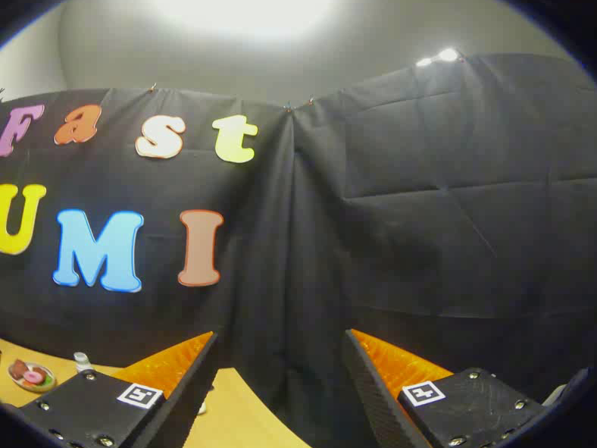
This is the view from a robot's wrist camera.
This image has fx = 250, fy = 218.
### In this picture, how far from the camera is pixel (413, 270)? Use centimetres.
70.6 centimetres

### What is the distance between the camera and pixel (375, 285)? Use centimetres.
79.6 centimetres

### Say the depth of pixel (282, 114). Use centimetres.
138.8 centimetres

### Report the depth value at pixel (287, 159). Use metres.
1.291 metres

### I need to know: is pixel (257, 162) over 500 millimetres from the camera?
yes

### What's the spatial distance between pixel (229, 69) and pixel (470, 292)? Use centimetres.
182.0 centimetres

